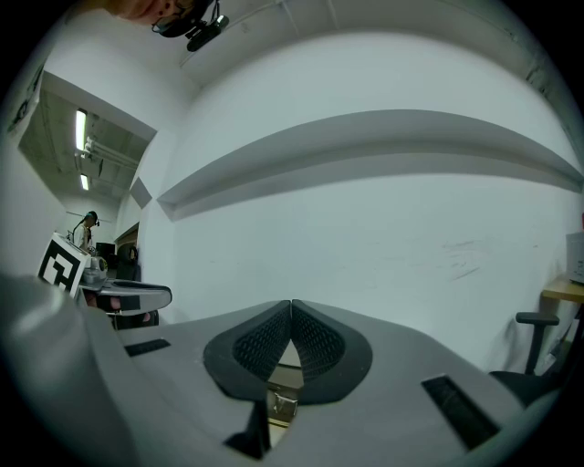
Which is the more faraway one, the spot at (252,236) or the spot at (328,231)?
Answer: the spot at (252,236)
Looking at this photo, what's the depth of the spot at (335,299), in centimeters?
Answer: 41.9 centimetres
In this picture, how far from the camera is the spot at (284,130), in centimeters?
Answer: 39.5 centimetres
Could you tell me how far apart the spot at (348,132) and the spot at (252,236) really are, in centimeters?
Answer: 54.0 centimetres
